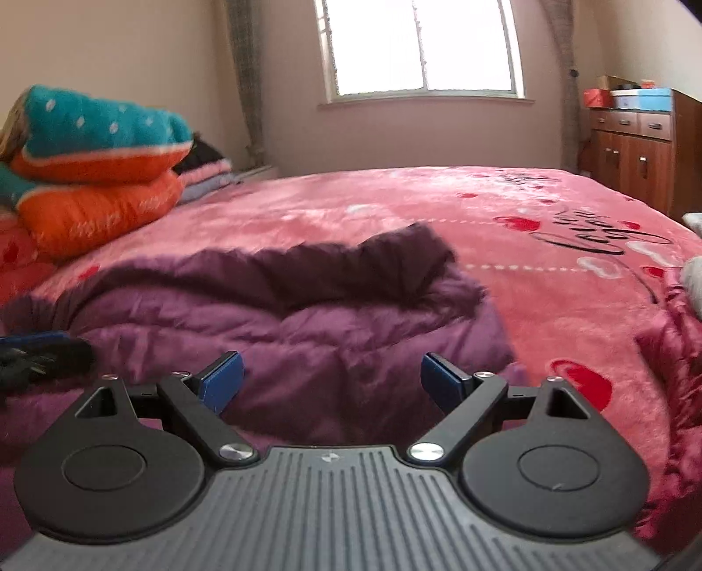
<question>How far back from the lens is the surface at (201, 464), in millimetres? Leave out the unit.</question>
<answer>54</answer>
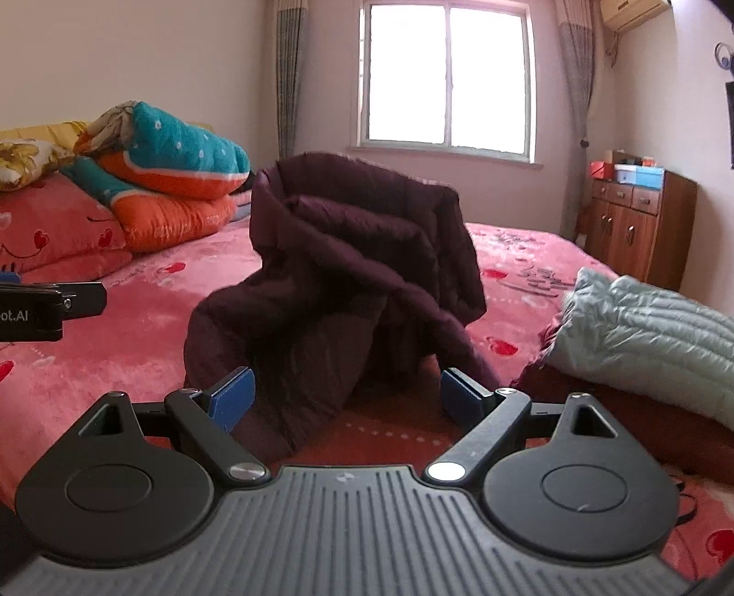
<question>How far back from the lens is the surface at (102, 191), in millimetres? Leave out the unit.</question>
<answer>674</answer>
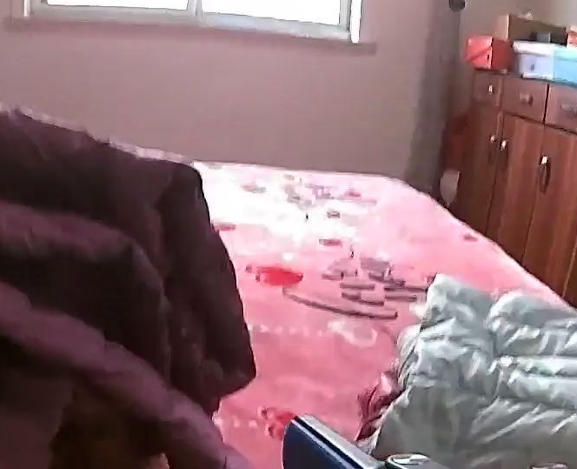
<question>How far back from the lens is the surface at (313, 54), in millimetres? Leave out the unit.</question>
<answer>2422</answer>
